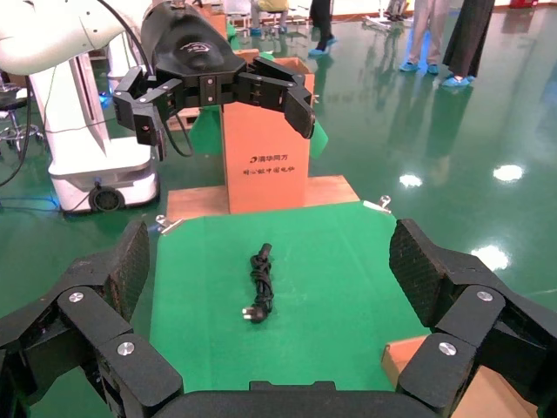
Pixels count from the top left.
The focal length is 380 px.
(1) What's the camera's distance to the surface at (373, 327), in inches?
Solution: 28.0
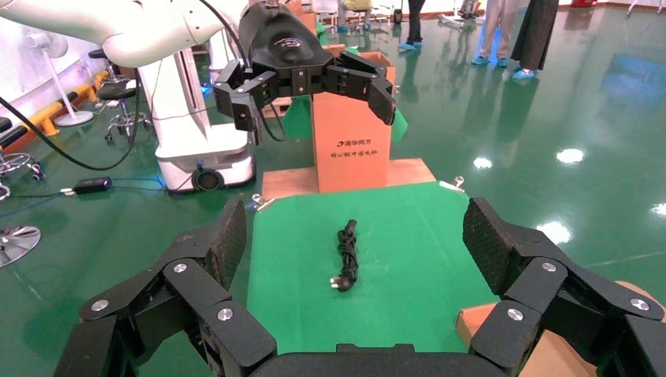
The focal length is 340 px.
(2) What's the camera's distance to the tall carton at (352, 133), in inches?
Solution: 39.6
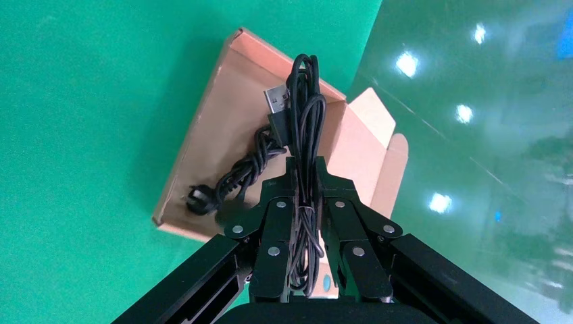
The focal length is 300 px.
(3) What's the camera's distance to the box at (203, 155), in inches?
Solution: 14.0
